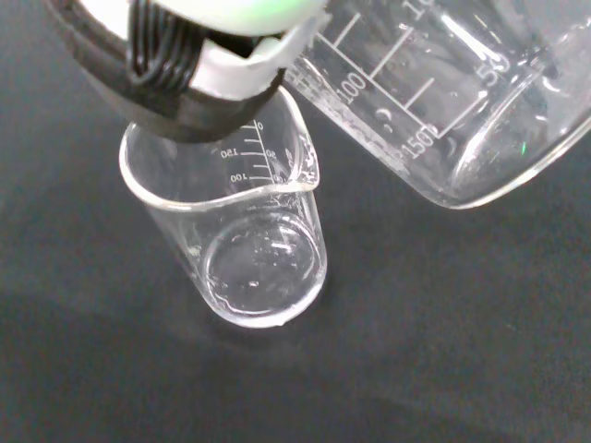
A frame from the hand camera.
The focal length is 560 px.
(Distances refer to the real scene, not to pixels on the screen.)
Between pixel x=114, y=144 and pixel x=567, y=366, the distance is 27.5 cm.
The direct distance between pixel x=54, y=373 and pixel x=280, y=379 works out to 10.8 cm.
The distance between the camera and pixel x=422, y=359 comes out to 24.3 cm.
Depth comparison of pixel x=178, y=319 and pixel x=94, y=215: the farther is pixel x=94, y=215.
